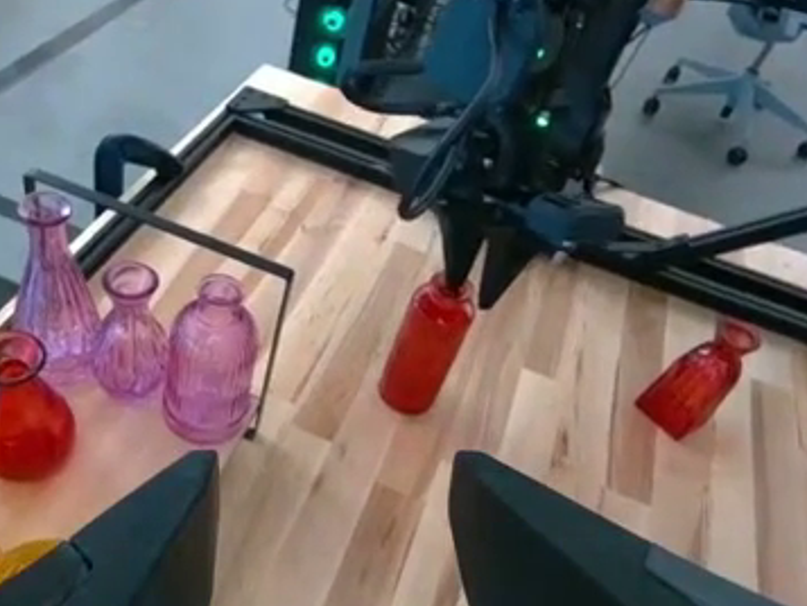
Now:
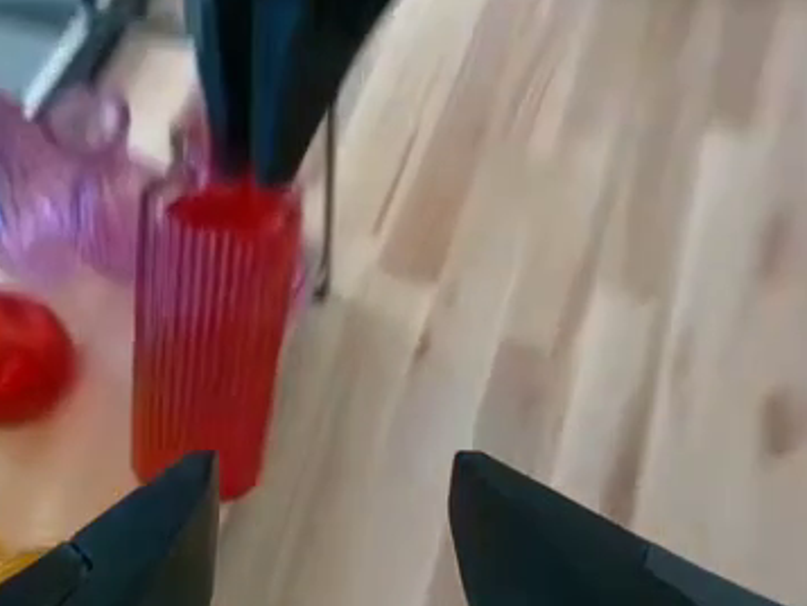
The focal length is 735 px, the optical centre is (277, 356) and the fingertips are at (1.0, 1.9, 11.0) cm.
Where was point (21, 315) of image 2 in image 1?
[51, 399]
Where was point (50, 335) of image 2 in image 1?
[64, 420]
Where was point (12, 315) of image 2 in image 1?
[46, 397]
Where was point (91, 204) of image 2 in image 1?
[113, 336]
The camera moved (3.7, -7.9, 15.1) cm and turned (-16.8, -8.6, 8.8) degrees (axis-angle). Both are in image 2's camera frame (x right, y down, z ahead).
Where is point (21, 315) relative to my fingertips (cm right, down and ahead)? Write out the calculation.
Same point in image 1: (51, 399)
Lens distortion: small
Without the rotation = (51, 399) rotated by (16.8, 8.6, -8.8) degrees = (157, 209)
Disparity in x = 157 - 21 = 136 px
Pixels from centre = 157 - 277 = -120 px
Depth = (focal length * move right - pixels from centre * move ahead) / disparity = (735 * 3.7 - (-120) * 15.1) / 136 = (2719.5 - (-1812)) / 136 = 4531.5 / 136 = 33.3 cm
Right of the camera = (x - centre x) * depth / focal length = (21 - 277) * 33.3 / 735 = -11.6 cm
Down from the camera = (y - centre y) * depth / focal length = (315 - 356) * 33.3 / 735 = -1.9 cm
From the fingertips = (right, down, depth) - fingertips = (-11.6, -1.9, 33.3) - (1.0, 1.9, 11.0) = (-12.6, -3.8, 22.3) cm
Between the fingers? no
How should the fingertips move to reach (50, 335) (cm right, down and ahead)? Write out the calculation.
Same point in image 1: (64, 420)
Lens distortion: small
Without the rotation = (64, 420) rotated by (16.8, 8.6, -8.8) degrees = (173, 227)
Disparity in x = 173 - 50 = 123 px
Pixels from centre = 173 - 277 = -104 px
Depth = (focal length * move right - pixels from centre * move ahead) / disparity = (735 * 3.7 - (-104) * 15.1) / 123 = (2719.5 - (-1570.4)) / 123 = 4289.9 / 123 = 34.9 cm
Right of the camera = (x - centre x) * depth / focal length = (50 - 277) * 34.9 / 735 = -10.8 cm
Down from the camera = (y - centre y) * depth / focal length = (335 - 356) * 34.9 / 735 = -1.0 cm
From the fingertips = (right, down, depth) - fingertips = (-10.8, -1.0, 34.9) - (1.0, 1.9, 11.0) = (-11.8, -2.9, 23.9) cm
Between the fingers? no
